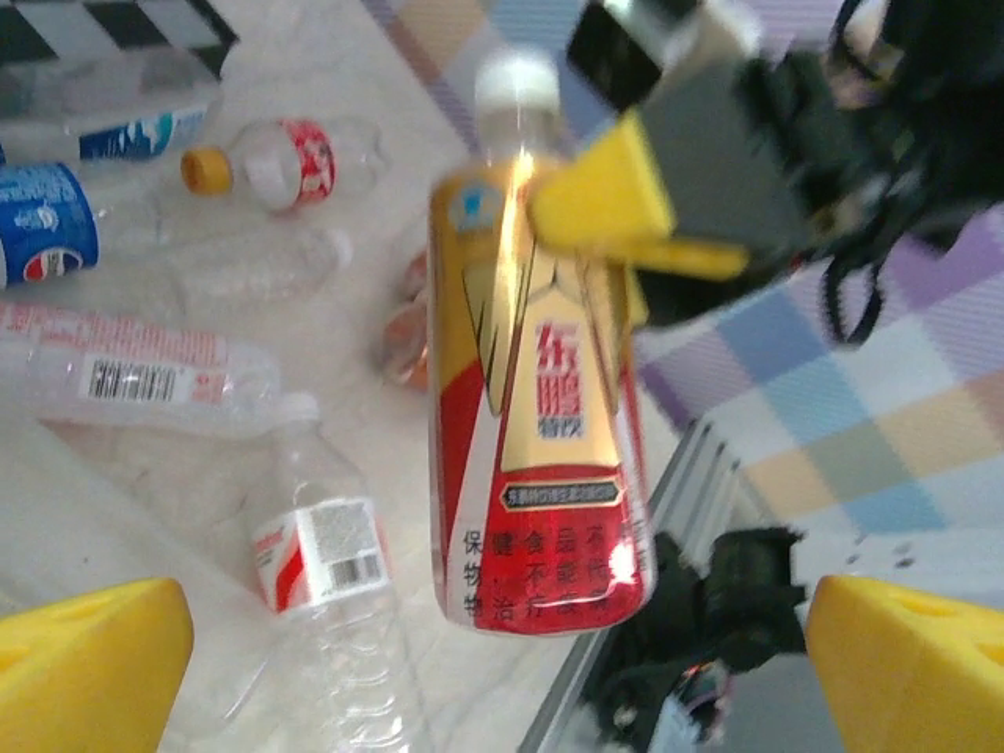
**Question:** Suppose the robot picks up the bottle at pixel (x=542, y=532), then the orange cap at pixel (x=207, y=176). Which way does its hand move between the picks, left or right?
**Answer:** left

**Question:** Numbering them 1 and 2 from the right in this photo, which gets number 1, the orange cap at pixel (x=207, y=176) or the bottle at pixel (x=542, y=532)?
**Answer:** the bottle

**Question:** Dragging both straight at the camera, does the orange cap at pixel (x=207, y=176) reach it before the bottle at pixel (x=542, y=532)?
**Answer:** no

